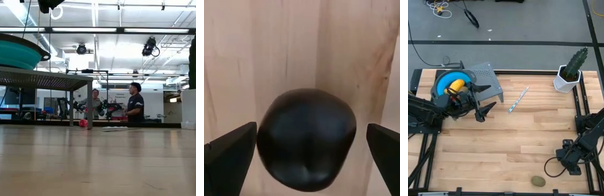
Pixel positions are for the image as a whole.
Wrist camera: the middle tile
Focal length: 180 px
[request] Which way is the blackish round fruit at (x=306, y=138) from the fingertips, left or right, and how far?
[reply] left by 6 mm
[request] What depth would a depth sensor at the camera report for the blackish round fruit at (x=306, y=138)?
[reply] 88 mm
